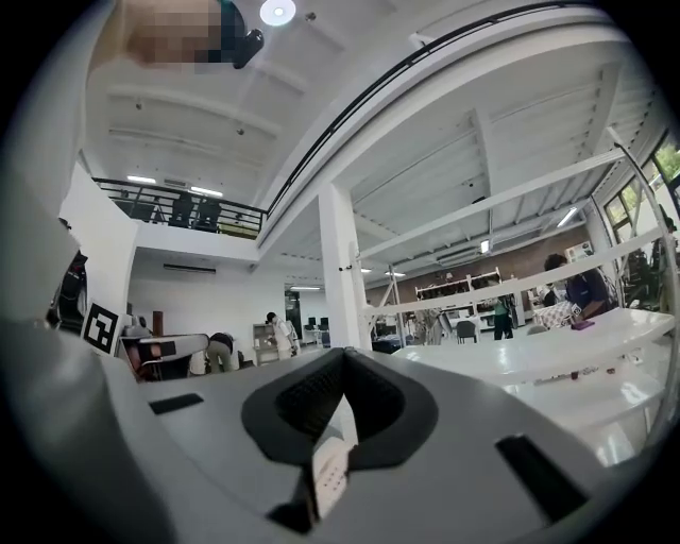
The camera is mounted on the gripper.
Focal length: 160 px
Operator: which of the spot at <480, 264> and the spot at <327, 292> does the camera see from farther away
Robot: the spot at <480, 264>
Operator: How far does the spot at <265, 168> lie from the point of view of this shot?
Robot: 4.24 meters
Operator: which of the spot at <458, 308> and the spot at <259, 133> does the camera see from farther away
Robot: the spot at <458, 308>
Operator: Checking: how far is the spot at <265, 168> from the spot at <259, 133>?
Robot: 1.08 meters
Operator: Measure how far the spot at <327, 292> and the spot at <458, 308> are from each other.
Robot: 5.38 meters
